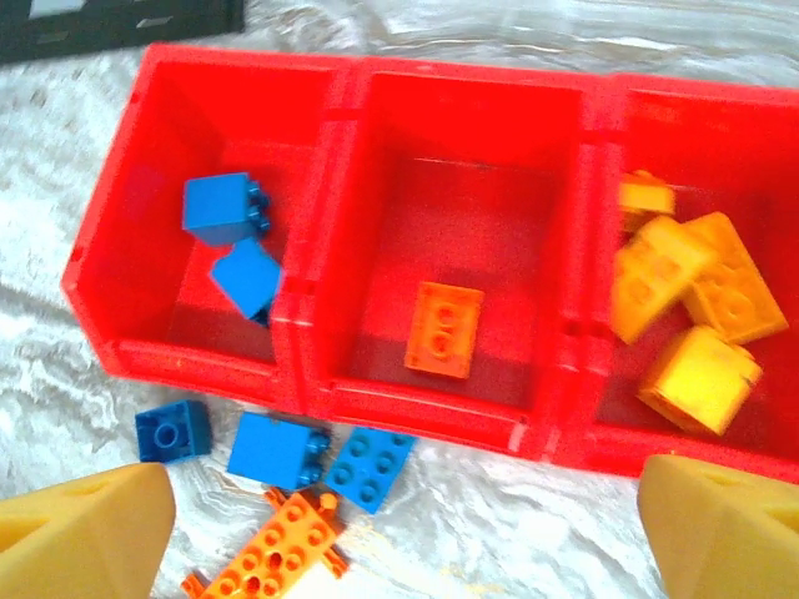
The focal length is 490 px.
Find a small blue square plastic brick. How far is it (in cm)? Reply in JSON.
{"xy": [372, 456], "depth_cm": 25.1}
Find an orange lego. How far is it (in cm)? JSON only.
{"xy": [447, 311], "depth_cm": 26.2}
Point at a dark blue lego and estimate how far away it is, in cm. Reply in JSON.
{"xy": [226, 205], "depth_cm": 28.4}
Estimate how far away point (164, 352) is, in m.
0.255
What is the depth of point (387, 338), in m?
0.283
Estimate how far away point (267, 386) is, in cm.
24.5
